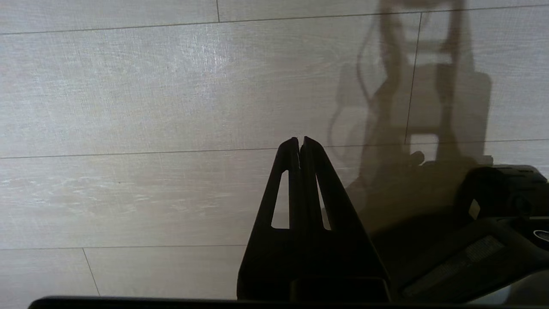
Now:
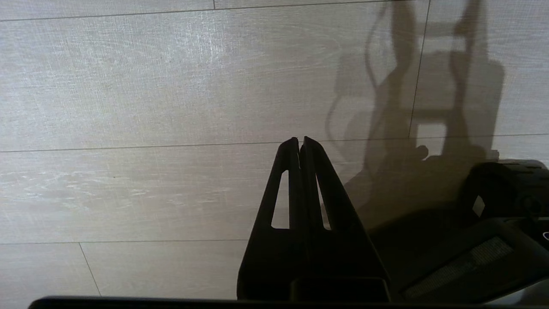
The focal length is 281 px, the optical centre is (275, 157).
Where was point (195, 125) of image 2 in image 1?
[199, 131]
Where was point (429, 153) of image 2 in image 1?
[425, 159]
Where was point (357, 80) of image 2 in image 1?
[354, 89]
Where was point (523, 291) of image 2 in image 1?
[510, 286]
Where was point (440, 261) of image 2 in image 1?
[436, 260]
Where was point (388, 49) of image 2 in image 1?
[383, 59]
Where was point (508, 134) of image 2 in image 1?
[501, 140]
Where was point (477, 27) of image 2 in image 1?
[466, 38]
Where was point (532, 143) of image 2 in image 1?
[524, 148]
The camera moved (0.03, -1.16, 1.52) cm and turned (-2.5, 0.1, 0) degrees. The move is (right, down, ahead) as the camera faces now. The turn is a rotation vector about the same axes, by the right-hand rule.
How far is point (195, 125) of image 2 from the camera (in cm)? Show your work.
Match in image 1: (199, 131)
Lens distortion: small
Without the rotation = (199, 131) rotated by (2.5, -0.1, 0) degrees = (198, 119)
Shift in y = 119 - 125 = -6 px, too small to triangulate
Depth by eye ≈ 44.3 cm
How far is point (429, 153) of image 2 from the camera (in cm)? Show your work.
Match in image 1: (425, 159)
Lens distortion: small
Without the rotation = (425, 159) rotated by (2.5, -0.1, 0) degrees = (424, 147)
Shift in y = 147 - 153 = -6 px, too small to triangulate
Depth by eye ≈ 45.2 cm
